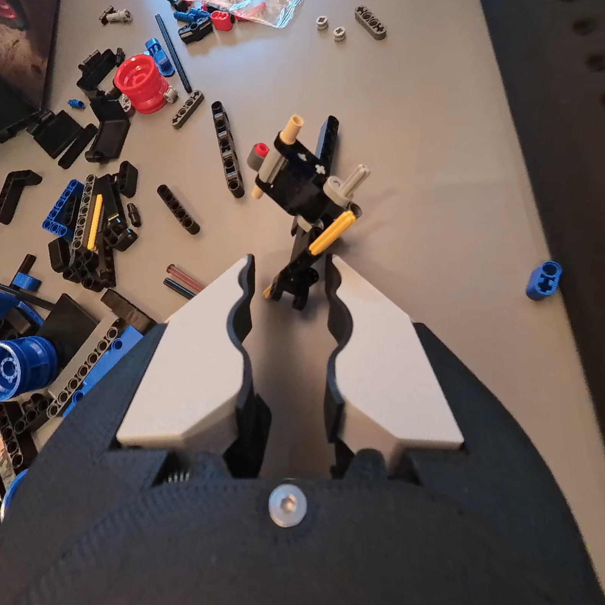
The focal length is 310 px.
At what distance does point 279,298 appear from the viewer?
14.5 cm

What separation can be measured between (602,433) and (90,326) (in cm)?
23.5

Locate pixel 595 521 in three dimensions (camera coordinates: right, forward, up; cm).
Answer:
(10.1, 11.4, -7.5)

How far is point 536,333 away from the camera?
0.132 meters

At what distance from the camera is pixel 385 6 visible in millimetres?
193

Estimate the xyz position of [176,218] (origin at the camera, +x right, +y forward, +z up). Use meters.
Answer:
(-0.078, 0.184, 0.053)

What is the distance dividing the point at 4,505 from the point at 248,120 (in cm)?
23.7

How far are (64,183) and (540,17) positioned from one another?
0.297m

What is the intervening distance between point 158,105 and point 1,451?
0.230 metres

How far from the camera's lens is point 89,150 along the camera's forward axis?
0.680 feet

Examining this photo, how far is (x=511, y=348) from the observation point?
0.132 metres

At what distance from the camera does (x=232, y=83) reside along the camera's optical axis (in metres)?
0.203

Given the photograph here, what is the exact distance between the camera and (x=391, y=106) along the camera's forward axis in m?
0.174

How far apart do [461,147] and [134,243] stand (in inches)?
7.57

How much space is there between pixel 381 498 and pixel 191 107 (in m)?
0.238

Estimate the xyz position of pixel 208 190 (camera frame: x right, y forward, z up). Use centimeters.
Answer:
(-5.9, 18.4, 7.0)

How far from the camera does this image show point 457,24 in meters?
0.179

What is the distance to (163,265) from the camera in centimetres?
17.6
